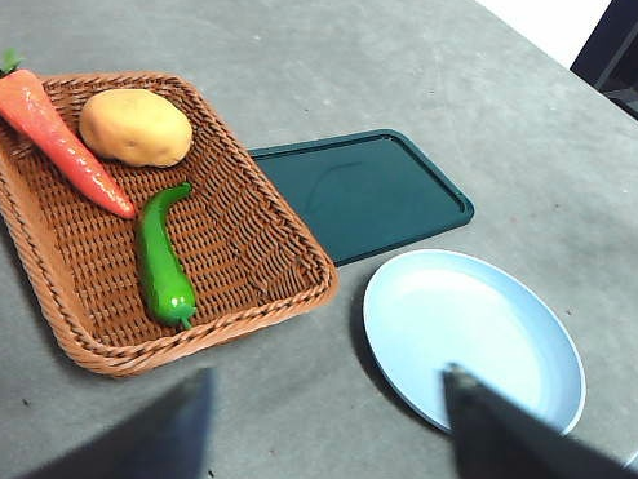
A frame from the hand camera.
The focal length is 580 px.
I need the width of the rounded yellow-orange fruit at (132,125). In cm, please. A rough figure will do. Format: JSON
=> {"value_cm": 6}
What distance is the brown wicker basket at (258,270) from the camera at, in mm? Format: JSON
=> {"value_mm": 474}
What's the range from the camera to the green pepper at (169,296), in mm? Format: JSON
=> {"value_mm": 399}
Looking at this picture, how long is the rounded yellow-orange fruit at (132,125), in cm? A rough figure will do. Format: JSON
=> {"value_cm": 9}
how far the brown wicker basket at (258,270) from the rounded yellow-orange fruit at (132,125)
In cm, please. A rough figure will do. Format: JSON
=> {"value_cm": 16}
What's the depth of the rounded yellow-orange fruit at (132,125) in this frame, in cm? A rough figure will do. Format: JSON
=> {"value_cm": 48}
